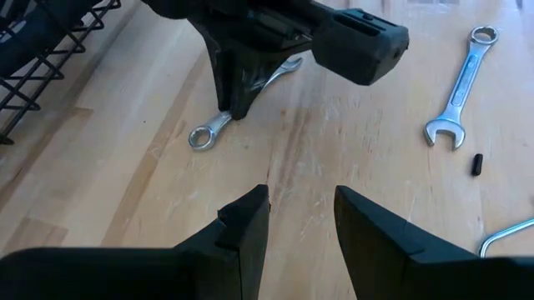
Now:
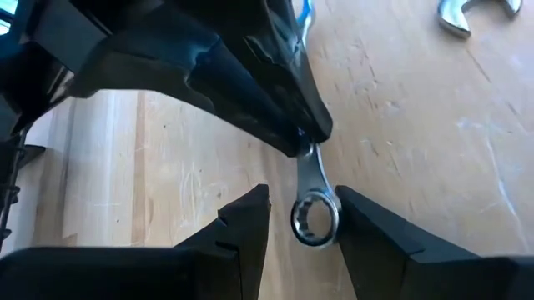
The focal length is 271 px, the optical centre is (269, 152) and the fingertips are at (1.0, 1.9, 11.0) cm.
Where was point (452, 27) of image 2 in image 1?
[428, 137]
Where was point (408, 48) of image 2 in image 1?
[402, 134]
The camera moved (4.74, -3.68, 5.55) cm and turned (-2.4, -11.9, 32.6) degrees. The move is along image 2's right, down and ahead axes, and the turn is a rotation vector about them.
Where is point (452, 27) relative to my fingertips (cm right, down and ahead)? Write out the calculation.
In image 1: (428, 137)
Lens distortion: small
With the camera's turn undone = (428, 137) rotated by (2.4, 11.9, -32.6) degrees = (470, 8)
Disparity in y = 8 - 27 = -19 px
Pixels from centre = 8 - 152 = -144 px
Depth = (focal length * move down - pixels from centre * move ahead) / disparity = (271 * (-3.68) - (-144) * 5.55) / (-19) = (-997.28 - (-799.2)) / (-19) = -198.08 / (-19) = 10.4 cm
Right of the camera = (x - centre x) * depth / focal length = (452 - 269) * 10.4 / 271 = 7.0 cm
Down from the camera = (y - centre y) * depth / focal length = (27 - 152) * 10.4 / 271 = -4.8 cm
Offset = (right, down, depth) - fingertips = (7.0, -4.8, 10.4) - (1.0, 1.9, 11.0) = (6.0, -6.7, -0.6) cm
Between the fingers? no
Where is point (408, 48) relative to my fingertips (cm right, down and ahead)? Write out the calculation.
In image 1: (402, 134)
Lens distortion: small
With the camera's turn undone = (402, 134) rotated by (2.4, 11.9, -32.6) degrees = (439, 25)
Disparity in x = 439 - 408 = 31 px
Pixels from centre = 439 - 269 = 170 px
Depth = (focal length * move right - pixels from centre * move ahead) / disparity = (271 * 4.74 - 170 * 5.55) / 31 = (1284.54 - 943.5) / 31 = 341.04 / 31 = 11.0 cm
Right of the camera = (x - centre x) * depth / focal length = (408 - 269) * 11.0 / 271 = 5.6 cm
Down from the camera = (y - centre y) * depth / focal length = (48 - 152) * 11.0 / 271 = -4.2 cm
Offset = (right, down, depth) - fingertips = (5.6, -4.2, 11.0) - (1.0, 1.9, 11.0) = (4.6, -6.1, 0.0) cm
Between the fingers? no
